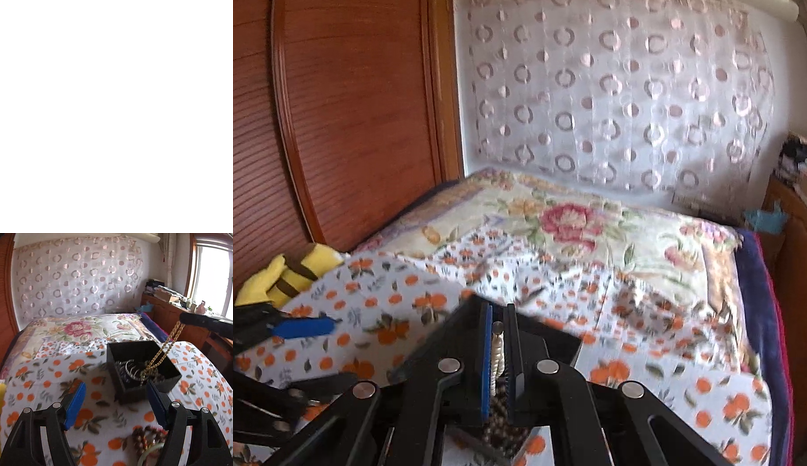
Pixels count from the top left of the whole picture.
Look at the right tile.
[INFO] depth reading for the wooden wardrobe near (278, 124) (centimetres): 54.0
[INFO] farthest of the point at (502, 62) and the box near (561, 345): point at (502, 62)
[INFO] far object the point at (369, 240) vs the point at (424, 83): point at (424, 83)
